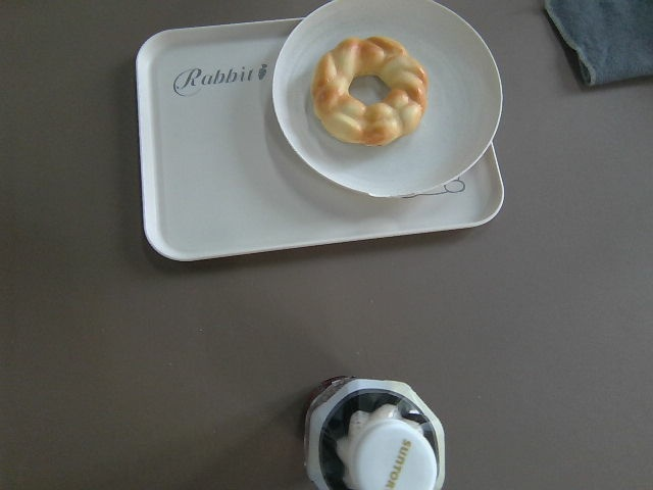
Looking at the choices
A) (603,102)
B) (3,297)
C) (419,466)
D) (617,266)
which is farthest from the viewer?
(603,102)

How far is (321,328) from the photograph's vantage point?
15.12 inches

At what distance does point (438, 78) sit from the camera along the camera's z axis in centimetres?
44.1

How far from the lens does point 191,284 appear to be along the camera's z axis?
15.28 inches

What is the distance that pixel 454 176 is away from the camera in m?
0.398

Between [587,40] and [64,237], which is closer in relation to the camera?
[64,237]

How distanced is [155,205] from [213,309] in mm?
103

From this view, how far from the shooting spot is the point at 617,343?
39.2 centimetres

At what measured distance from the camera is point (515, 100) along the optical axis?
44.9 centimetres

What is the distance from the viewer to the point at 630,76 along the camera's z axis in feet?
1.500

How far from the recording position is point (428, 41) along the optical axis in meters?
0.445

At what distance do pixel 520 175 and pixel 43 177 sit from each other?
0.419 metres

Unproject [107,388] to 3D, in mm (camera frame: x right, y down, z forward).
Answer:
(-168, 108, 364)

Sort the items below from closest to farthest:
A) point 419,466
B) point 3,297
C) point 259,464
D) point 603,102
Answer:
point 419,466
point 259,464
point 3,297
point 603,102

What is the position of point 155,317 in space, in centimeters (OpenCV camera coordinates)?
(-13.7, 5.6, 38.0)

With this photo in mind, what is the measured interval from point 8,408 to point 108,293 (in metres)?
0.110

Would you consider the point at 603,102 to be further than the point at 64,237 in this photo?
Yes

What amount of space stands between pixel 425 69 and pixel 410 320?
22.2 centimetres

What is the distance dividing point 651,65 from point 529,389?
0.341m

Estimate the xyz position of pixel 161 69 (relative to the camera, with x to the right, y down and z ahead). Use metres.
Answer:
(-0.153, -0.164, 0.438)

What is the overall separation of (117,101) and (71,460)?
301 millimetres

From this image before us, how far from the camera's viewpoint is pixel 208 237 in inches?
15.69

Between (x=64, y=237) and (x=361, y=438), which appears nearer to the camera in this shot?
(x=361, y=438)
